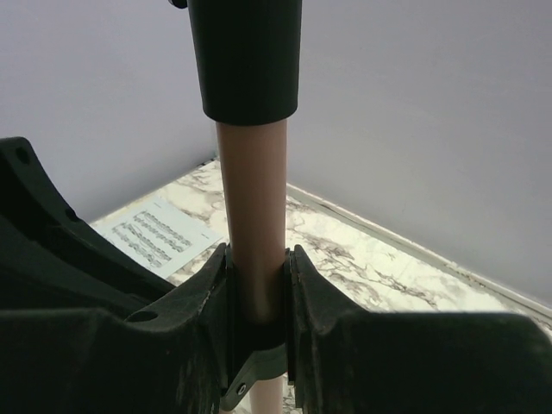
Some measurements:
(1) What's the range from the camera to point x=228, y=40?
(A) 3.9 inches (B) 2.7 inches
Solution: B
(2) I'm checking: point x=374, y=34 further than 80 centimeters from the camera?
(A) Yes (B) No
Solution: B
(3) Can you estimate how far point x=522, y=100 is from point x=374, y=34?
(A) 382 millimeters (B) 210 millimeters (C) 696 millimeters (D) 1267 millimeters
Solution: B
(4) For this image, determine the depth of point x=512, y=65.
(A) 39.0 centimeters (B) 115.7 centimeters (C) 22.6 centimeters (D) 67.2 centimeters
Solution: A
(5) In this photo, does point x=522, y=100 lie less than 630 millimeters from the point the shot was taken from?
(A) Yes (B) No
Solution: A
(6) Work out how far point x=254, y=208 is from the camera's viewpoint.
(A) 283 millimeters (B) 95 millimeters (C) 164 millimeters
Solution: B
